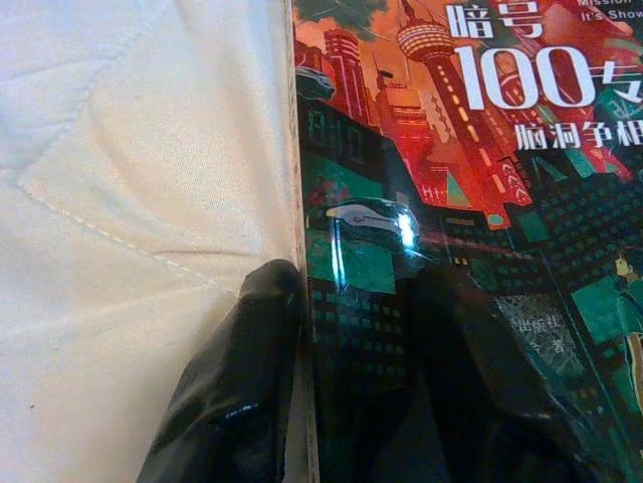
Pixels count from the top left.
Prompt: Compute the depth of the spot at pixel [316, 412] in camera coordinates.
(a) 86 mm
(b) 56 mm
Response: a

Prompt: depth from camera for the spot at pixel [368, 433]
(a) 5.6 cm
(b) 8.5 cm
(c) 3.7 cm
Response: b

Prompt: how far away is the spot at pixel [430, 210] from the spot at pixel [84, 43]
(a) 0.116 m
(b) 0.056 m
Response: a

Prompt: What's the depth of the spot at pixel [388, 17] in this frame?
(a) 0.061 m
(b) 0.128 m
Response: b

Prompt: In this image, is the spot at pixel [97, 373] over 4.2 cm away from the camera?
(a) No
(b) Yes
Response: b

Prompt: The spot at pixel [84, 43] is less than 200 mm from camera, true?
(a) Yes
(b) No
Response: a

